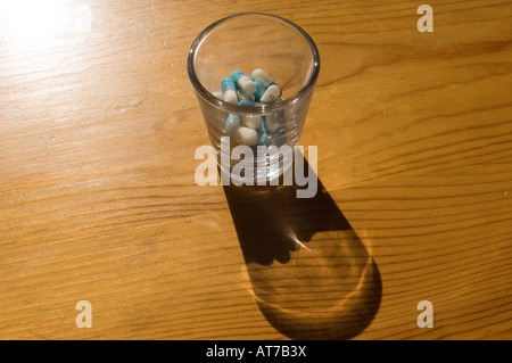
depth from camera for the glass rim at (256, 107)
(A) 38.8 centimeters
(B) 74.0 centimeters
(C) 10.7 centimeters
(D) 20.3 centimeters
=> (A) 38.8 centimeters
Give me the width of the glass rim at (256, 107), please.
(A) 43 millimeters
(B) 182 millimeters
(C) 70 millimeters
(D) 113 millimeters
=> (C) 70 millimeters
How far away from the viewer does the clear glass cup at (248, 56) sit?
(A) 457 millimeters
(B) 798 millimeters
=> (A) 457 millimeters
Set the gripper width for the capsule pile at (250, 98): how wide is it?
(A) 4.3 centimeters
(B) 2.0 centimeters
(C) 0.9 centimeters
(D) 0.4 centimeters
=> (A) 4.3 centimeters
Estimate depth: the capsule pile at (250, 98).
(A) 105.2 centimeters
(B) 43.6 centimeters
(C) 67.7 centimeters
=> (B) 43.6 centimeters
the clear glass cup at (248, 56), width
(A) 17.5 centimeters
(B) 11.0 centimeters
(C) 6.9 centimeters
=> (C) 6.9 centimeters
